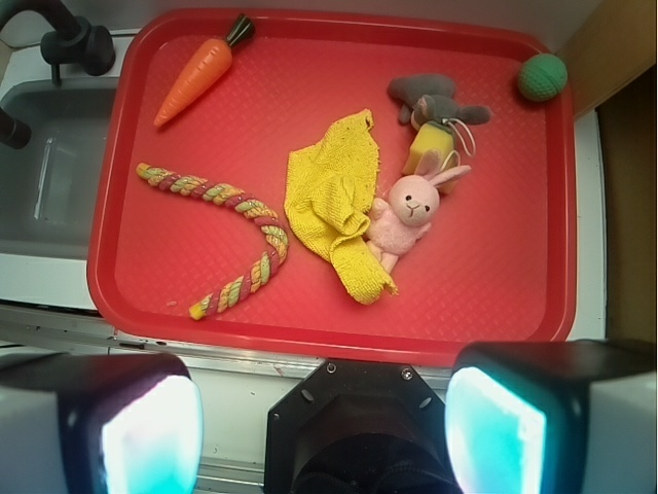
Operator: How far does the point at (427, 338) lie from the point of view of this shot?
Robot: 0.279 m
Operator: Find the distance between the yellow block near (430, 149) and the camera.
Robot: 0.262 m
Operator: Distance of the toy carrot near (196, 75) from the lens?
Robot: 0.291 m
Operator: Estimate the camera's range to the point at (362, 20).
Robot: 0.293 m
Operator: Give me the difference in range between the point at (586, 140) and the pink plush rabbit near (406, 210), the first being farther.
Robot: 0.039 m
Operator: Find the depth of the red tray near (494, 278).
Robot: 0.282 m
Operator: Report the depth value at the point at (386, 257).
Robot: 0.270 m
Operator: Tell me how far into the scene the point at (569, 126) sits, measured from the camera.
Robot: 0.278 m
